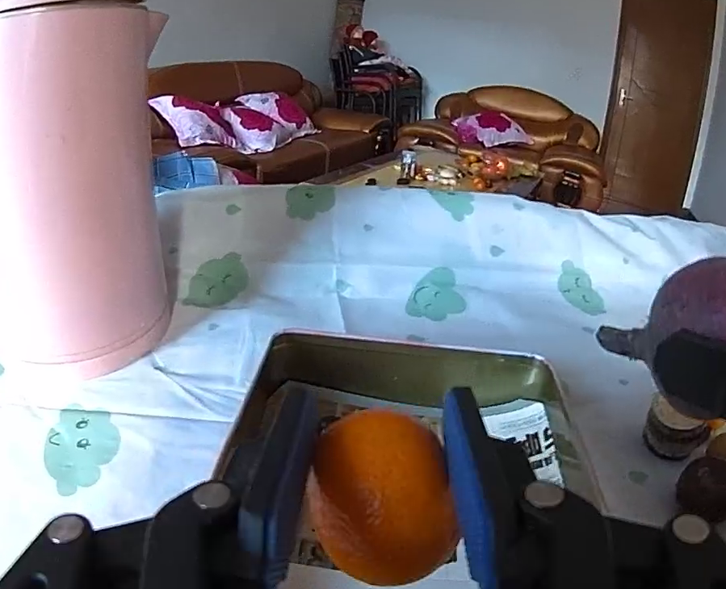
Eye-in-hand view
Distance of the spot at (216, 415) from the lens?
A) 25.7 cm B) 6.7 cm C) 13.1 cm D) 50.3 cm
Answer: A) 25.7 cm
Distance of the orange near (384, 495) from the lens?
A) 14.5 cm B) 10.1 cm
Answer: B) 10.1 cm
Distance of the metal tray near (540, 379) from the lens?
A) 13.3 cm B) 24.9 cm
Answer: B) 24.9 cm
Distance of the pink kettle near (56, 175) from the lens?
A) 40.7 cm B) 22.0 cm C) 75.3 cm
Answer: B) 22.0 cm
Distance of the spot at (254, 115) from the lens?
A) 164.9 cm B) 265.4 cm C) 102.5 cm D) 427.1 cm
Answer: B) 265.4 cm
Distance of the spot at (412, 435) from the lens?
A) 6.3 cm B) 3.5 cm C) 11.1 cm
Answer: C) 11.1 cm
